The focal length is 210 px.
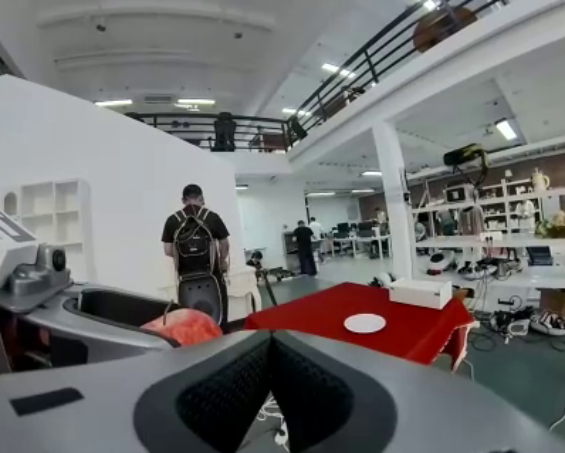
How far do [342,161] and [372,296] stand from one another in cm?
460.2

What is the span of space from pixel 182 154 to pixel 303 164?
8.526 feet

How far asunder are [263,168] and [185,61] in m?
4.114

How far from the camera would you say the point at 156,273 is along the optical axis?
209.5 cm

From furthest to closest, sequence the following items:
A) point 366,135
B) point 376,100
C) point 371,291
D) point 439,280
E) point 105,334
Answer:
point 366,135 → point 376,100 → point 439,280 → point 371,291 → point 105,334

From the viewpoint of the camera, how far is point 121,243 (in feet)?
6.481

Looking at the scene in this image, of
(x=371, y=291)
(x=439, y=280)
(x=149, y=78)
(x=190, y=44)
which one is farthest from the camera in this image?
(x=149, y=78)

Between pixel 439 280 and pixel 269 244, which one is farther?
pixel 269 244

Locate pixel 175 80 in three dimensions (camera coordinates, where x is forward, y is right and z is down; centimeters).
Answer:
(541.2, -324.9, -448.3)

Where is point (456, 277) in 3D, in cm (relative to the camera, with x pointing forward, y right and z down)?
(202.2, 197.1, 57.4)

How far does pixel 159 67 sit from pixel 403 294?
7365 millimetres

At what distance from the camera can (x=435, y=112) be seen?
2725 millimetres

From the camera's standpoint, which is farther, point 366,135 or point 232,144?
point 232,144

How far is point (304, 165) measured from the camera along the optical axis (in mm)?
4326

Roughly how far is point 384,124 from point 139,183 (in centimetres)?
308.9

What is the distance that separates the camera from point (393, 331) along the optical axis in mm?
663

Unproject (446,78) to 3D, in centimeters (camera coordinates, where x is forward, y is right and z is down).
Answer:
(168.4, 173.3, -155.8)

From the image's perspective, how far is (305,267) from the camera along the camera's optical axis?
5096mm

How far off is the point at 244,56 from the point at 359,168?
4533 millimetres

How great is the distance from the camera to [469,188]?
1.978 meters

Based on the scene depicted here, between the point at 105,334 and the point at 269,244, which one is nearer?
the point at 105,334

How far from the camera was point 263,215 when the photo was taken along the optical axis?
18.290 feet

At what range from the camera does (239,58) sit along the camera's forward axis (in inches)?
202.27
